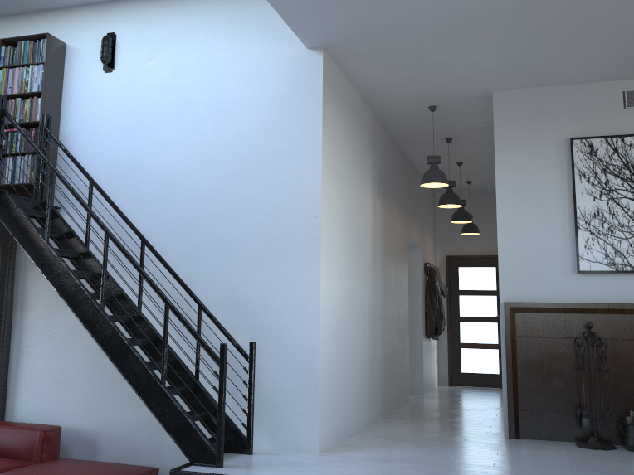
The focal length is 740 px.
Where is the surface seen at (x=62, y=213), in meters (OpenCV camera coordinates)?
(-2.37, -0.22, 6.73)

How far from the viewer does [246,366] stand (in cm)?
605

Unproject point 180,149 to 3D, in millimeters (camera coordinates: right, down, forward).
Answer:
(-1215, -781, 6457)

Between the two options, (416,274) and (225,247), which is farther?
(416,274)

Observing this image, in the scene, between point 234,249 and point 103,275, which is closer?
point 103,275

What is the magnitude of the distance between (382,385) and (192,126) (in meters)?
3.65

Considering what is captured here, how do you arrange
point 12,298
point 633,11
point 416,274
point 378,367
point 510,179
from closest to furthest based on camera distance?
point 633,11, point 12,298, point 510,179, point 378,367, point 416,274

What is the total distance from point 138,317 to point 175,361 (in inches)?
19.4

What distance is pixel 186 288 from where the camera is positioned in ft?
19.5

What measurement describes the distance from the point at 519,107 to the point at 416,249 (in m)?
4.35

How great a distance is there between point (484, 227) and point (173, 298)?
777 centimetres

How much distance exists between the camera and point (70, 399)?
255 inches

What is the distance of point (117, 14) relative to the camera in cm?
682

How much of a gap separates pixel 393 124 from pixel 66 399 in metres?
4.69

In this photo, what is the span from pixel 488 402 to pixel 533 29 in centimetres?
580

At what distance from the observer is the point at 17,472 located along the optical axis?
5.53m

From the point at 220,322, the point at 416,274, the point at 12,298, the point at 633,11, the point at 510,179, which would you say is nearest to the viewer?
the point at 633,11

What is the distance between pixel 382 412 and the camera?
8199mm

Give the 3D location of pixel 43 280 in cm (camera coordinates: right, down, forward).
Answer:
(-252, 40, 670)

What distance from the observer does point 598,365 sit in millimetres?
6794

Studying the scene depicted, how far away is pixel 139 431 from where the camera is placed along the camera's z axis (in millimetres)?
6252

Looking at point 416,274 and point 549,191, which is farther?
point 416,274

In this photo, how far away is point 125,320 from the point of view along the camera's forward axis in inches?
232
